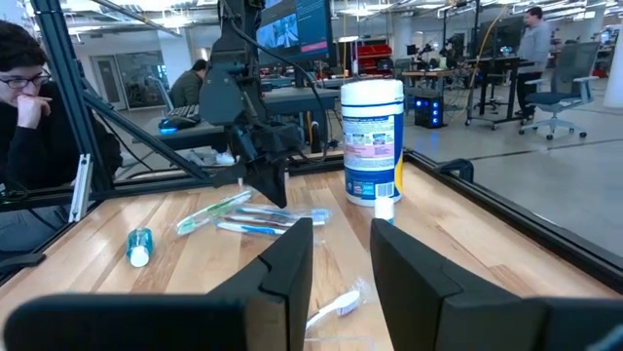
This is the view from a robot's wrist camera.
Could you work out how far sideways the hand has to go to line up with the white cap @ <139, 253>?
About 256 mm to the left, I think.

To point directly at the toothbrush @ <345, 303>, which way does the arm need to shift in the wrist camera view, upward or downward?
Looks like down.

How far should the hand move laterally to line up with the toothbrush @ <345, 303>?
24 mm to the right, more or less.

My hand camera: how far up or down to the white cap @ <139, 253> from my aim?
Offset is 206 mm down.

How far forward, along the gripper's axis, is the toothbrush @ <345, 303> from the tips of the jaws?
About 168 mm.

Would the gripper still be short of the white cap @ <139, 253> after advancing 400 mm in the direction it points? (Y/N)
N

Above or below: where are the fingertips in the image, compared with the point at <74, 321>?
The fingertips appear above the point at <74, 321> in the image.

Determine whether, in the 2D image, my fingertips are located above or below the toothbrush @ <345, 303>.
The fingertips appear above the toothbrush @ <345, 303> in the 2D image.

